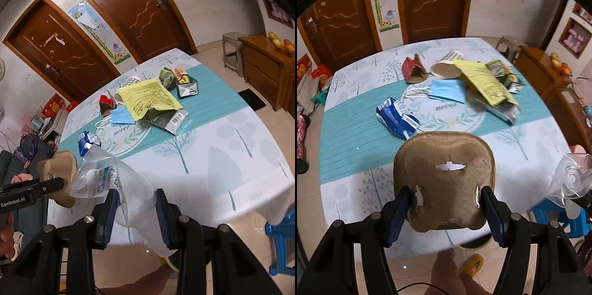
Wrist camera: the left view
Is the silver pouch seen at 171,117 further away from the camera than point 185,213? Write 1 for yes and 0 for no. 1
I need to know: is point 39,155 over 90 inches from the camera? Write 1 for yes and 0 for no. 0
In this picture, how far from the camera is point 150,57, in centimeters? Estimated at 179.8 centimeters.
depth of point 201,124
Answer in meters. Maybe 0.264 meters.
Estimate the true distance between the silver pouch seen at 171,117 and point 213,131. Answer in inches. Straight line: 3.4 inches.
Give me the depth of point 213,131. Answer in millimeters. Its depth is about 244 millimeters.
